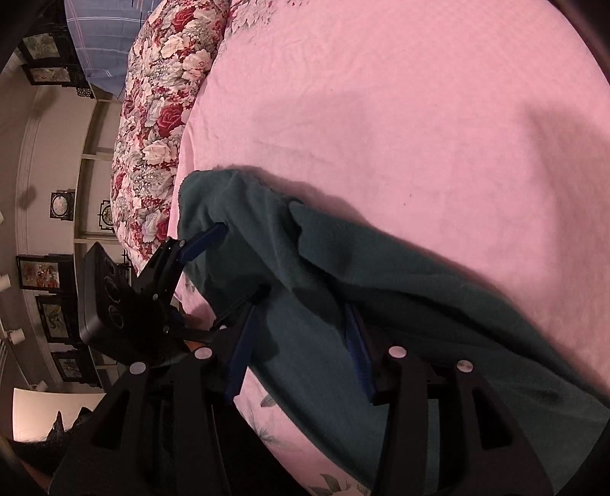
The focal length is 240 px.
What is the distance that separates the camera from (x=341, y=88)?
143mm

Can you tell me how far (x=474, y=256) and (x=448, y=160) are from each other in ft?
0.161

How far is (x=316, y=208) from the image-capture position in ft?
0.525

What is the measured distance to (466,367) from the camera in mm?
62

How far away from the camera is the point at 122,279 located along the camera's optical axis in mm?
164

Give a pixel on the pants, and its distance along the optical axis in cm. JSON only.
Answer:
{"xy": [400, 305], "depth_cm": 10.8}

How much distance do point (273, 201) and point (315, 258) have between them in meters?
0.052

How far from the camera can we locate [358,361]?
0.087 metres

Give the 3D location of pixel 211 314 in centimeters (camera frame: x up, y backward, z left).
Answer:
(-7.8, -25.9, 10.8)

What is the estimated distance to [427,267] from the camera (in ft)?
0.328

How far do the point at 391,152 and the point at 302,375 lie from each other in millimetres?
155

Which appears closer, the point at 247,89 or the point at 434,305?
the point at 434,305

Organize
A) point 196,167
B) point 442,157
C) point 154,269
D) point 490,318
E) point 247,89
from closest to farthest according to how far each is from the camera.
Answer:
point 490,318 → point 442,157 → point 154,269 → point 247,89 → point 196,167

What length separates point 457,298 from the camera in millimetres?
87

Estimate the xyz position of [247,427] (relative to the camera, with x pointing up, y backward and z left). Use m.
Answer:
(-0.192, -0.194, 0.059)

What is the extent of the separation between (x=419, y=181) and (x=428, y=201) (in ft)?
0.040

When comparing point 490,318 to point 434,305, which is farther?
point 434,305

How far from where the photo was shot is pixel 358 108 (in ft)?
0.440
